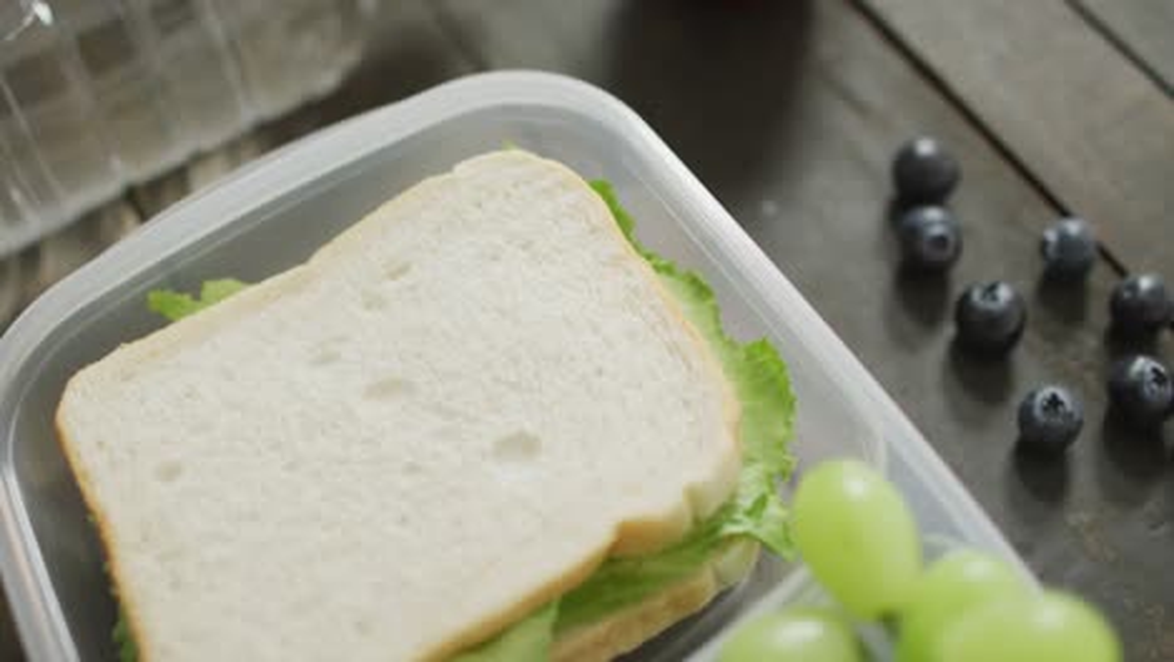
Prompt: In the real world, how wide is the blueberry at (989, 317)?
Response: 1.6 cm or so.

Prompt: In the real world, how wide is the green grape at (856, 537)?
Response: 2.0 cm or so.

Prompt: What does the green grape at (856, 537) measure lengthwise?
Response: Roughly 2.9 cm at its longest.

